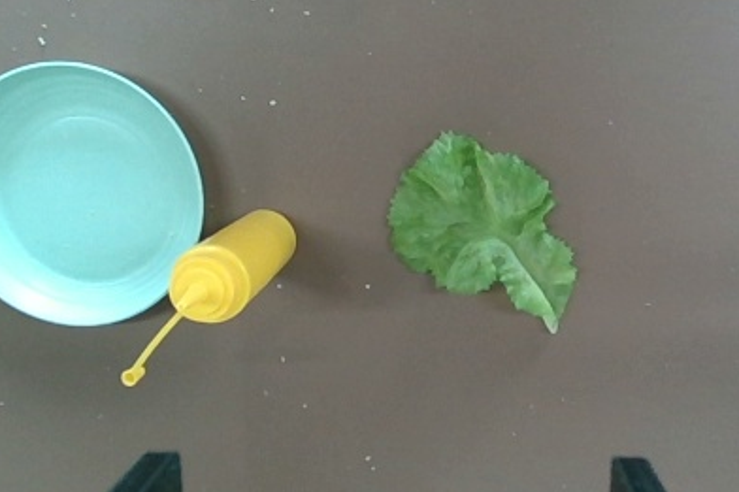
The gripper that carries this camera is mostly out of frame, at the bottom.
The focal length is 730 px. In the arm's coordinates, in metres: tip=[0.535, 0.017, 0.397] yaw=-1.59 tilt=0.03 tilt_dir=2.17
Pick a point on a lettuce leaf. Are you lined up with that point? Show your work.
Lettuce leaf: at (470, 206)
Spot straight below the gripper: (446, 217)
Gap right in the picture ≈ 0.018 m
Gap up in the picture ≈ 0.008 m
Picture right, in the arm's axes = (cos(yaw), sin(yaw)) = (cos(-1.59), sin(-1.59)) = (-0.019, -1.000)
Picture up, in the arm's axes = (-sin(yaw), cos(yaw)) = (1.000, -0.019)
Move = gap right × picture right + gap up × picture up = 0.018 × (-0.019, -1.000) + 0.008 × (1.000, -0.019) = (0.008, -0.018) m
Goal = tip + move = (0.535, 0.017) + (0.008, -0.018) = (0.543, -0.001) m
Distance to move = √(0.008² + (-0.018)²) = 0.01970 m
Lined up (within 0.02 m)? 0.01970 < 0.02, so yes
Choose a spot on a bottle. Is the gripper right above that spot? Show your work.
Bottle: at (223, 272)
Spot straight below the gripper: (446, 217)
Gap right in the picture ≈ -0.124 m
Gap up in the picture ≈ -0.009 m
Picture right, in the arm's axes = (cos(yaw), sin(yaw)) = (cos(-1.59), sin(-1.59)) = (-0.019, -1.000)
Picture up, in the arm's axes = (-sin(yaw), cos(yaw)) = (1.000, -0.019)
Move = gap right × picture right + gap up × picture up = -0.124 × (-0.019, -1.000) + (-0.009) × (1.000, -0.019) = (-0.007, 0.124) m
Goal = tip + move = (0.535, 0.017) + (-0.007, 0.124) = (0.528, 0.141) m
Distance to move = √((-0.007)² + 0.124²) = 0.124 m
Lined up (within 0.02 m)? 0.124 ≥ 0.02, so no
